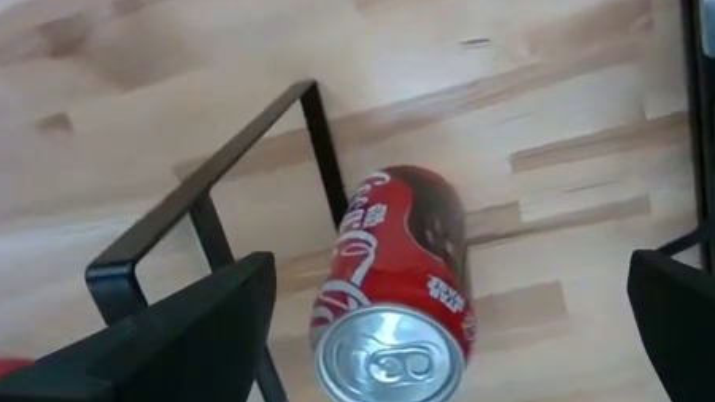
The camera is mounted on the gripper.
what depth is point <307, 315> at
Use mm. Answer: 337 mm
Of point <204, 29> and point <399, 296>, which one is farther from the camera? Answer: point <204, 29>
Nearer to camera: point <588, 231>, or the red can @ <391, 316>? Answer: the red can @ <391, 316>
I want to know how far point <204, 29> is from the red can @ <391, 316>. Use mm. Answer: 179 mm
